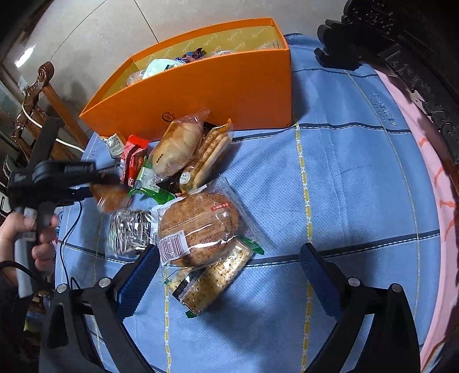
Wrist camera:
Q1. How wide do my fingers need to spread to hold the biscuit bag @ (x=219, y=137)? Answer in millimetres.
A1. Around 25 mm across.

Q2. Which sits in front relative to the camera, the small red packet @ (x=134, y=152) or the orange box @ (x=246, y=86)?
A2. The orange box sits closer.

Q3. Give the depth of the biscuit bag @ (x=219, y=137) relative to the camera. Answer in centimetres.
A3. The biscuit bag @ (x=219, y=137) sits about 19.9 cm away.

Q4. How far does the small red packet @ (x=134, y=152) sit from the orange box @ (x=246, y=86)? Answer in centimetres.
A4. approx 17.7 cm

